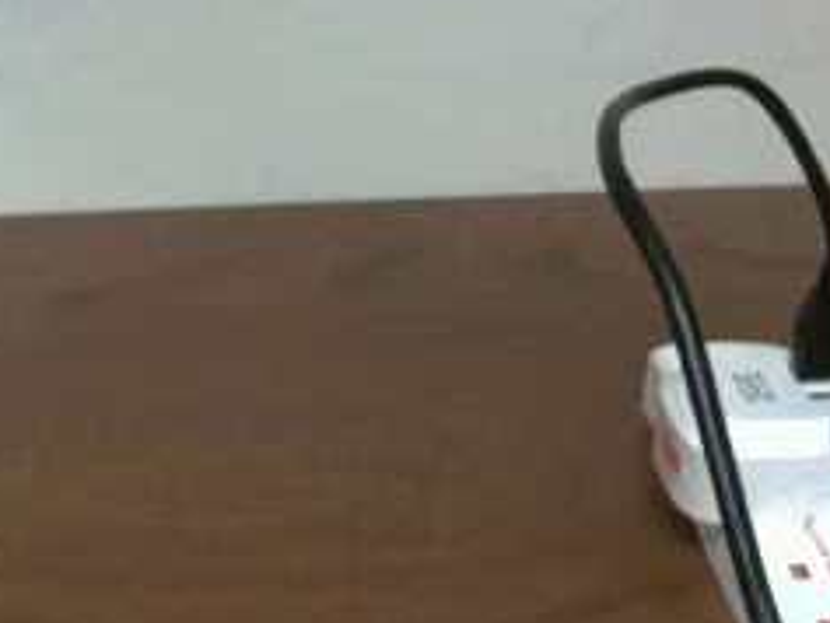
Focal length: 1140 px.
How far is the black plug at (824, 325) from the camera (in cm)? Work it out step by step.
Real span ≈ 3.2 cm
Opposite edges: (824, 271), (824, 379)
Span in pixels = 379 - 271 = 108 px
Distance = focal length * real span / span in pixels = 1140 * 3.2 / 108 = 33.8 cm
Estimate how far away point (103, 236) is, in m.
0.601
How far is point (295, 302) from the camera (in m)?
0.523
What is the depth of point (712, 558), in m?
0.353
